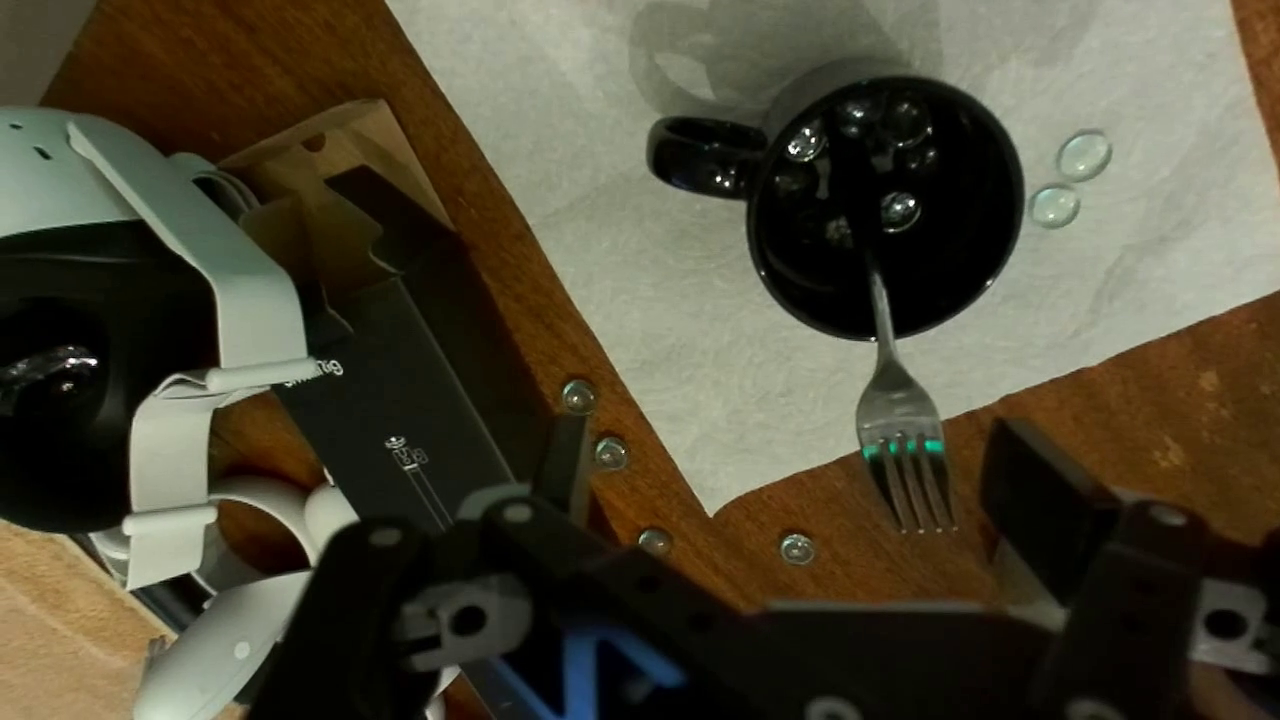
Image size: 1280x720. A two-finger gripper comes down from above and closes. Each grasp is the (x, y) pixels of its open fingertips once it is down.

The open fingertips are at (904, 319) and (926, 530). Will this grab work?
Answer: Yes

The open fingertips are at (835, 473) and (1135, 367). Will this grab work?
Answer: No

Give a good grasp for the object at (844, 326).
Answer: [[744, 260], [949, 62]]

